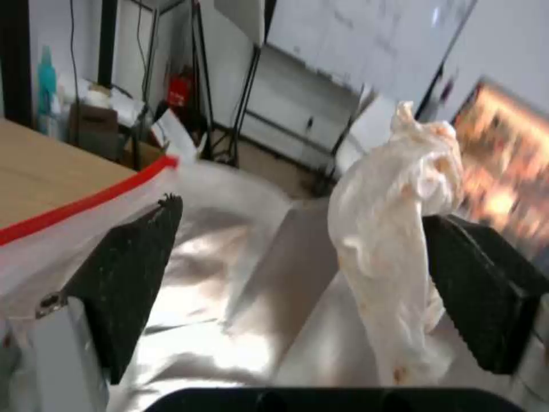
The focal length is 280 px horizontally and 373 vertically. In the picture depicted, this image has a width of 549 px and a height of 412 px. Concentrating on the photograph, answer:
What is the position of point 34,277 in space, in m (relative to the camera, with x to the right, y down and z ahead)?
(-0.365, 0.083, 0.419)

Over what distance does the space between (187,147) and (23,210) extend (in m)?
1.378

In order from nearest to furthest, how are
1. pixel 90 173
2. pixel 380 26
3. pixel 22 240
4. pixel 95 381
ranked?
1. pixel 95 381
2. pixel 22 240
3. pixel 90 173
4. pixel 380 26

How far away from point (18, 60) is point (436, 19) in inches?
119.17

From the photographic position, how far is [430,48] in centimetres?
268.4

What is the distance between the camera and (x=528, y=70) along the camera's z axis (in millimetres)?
2864

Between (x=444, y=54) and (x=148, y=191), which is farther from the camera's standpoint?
(x=444, y=54)

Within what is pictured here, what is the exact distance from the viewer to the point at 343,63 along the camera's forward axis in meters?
2.648

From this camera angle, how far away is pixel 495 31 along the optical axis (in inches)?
105.30

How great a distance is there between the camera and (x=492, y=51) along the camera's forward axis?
2.752 meters

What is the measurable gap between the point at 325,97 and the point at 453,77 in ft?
4.274

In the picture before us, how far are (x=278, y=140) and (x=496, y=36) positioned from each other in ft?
7.422

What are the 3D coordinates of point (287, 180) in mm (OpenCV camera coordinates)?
(127, -186, 2824)

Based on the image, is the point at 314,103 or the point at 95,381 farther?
the point at 314,103

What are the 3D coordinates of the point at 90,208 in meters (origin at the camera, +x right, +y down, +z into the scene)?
(-0.363, 0.005, 0.545)

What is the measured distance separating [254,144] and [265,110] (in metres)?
0.295

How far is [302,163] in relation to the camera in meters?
3.197

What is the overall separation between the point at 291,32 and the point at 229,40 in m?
0.595

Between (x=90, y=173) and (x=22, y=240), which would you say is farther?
(x=90, y=173)

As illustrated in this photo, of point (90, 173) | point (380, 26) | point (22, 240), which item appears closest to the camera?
point (22, 240)

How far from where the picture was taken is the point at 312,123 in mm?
3059

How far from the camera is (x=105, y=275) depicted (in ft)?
0.249

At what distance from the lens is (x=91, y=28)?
104.8 centimetres
